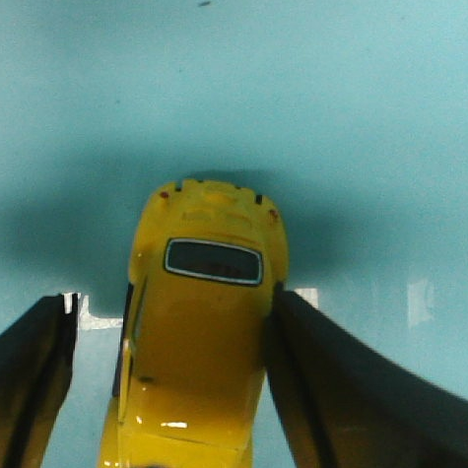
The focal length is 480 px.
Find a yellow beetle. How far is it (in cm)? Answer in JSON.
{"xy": [208, 264], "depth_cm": 11.9}
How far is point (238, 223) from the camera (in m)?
0.13
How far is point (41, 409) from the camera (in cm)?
10.1
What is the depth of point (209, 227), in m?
0.13
